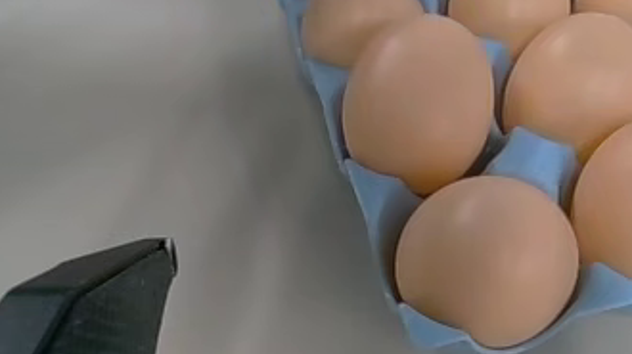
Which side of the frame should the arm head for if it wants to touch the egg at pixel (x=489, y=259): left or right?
right
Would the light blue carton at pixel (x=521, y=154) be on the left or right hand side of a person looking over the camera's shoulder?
right
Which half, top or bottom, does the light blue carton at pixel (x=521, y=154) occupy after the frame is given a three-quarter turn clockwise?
top
